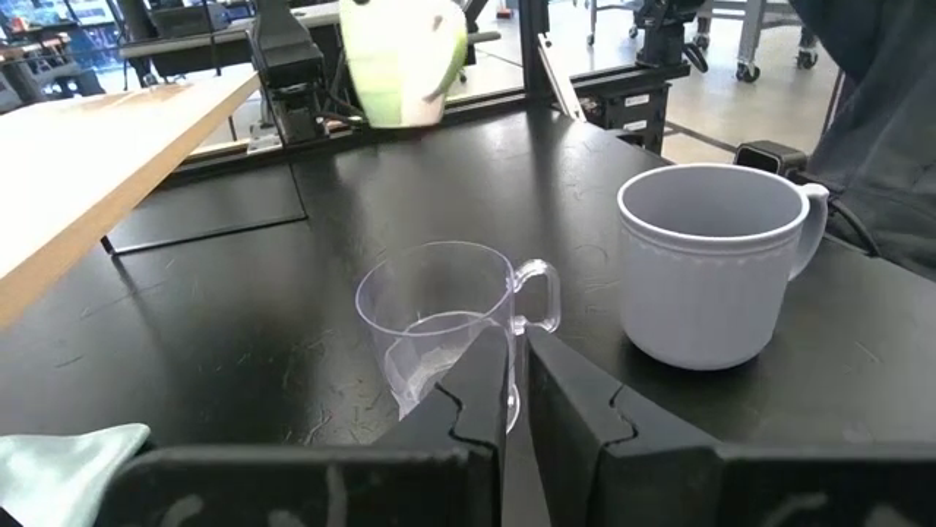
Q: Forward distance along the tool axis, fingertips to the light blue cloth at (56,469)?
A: 8.1 centimeters
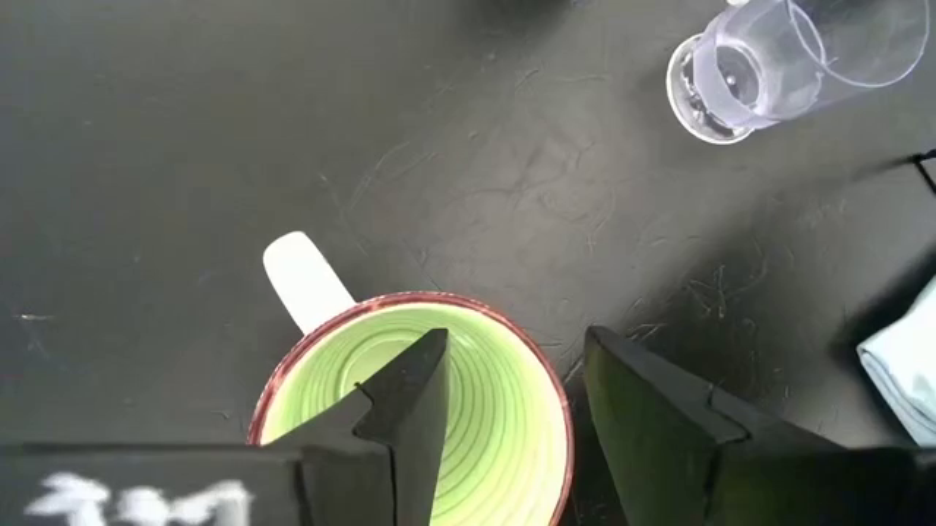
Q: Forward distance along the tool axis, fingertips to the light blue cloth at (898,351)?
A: 14.7 centimeters
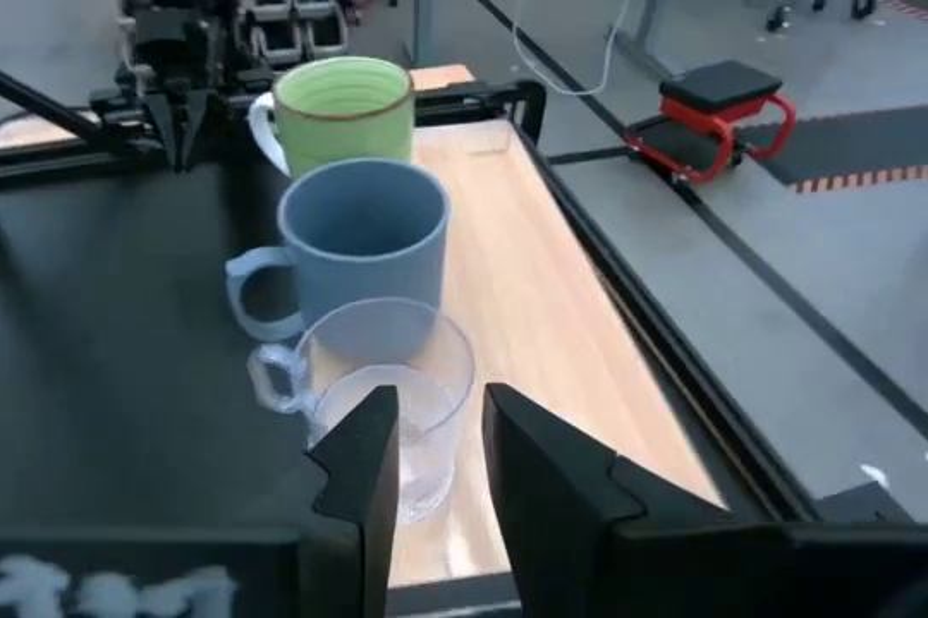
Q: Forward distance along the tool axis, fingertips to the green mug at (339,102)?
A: 29.5 centimeters
